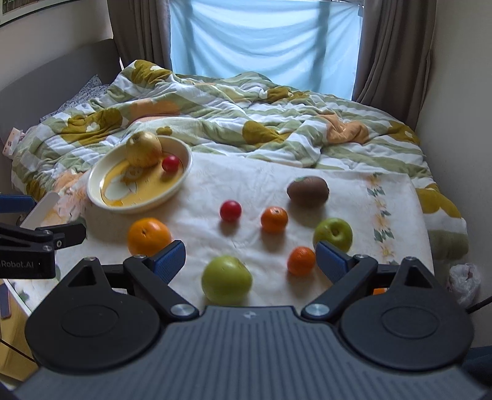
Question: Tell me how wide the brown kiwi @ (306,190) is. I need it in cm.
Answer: 6.3

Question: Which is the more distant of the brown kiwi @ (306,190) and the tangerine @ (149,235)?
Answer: brown kiwi

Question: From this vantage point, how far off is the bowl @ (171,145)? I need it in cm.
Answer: 42.1

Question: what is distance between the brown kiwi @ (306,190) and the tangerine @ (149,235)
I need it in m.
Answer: 0.221

